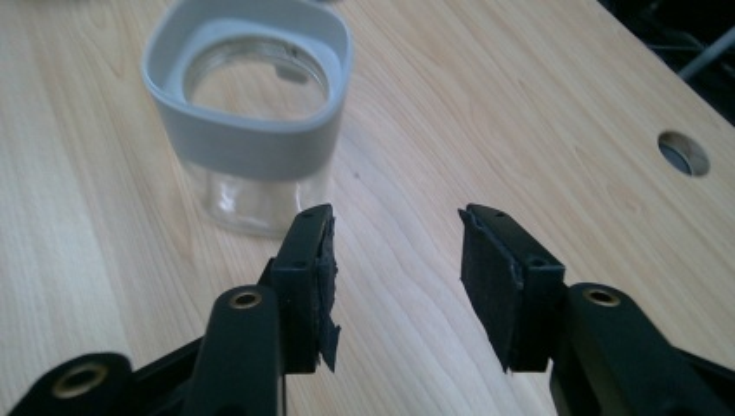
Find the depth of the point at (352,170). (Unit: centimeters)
25.7 cm
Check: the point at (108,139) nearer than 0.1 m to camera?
No
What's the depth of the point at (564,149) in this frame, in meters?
0.305 m
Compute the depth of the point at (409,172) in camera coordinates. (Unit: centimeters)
26.5 cm
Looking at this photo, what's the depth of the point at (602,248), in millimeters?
268 mm
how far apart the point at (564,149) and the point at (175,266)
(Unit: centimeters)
29.4 cm
